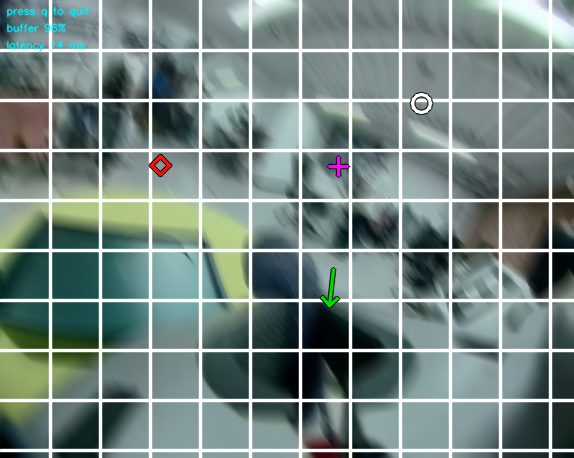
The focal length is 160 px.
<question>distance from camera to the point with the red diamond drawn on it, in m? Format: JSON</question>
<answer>{"result_m": 2.41}</answer>
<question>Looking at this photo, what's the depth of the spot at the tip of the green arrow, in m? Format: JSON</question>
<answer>{"result_m": 0.09}</answer>
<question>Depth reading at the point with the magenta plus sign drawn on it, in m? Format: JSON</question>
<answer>{"result_m": 2.08}</answer>
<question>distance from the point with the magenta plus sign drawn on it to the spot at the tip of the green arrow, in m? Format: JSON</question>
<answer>{"result_m": 2.29}</answer>
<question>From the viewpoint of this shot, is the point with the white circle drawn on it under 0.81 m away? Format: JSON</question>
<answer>{"result": false}</answer>
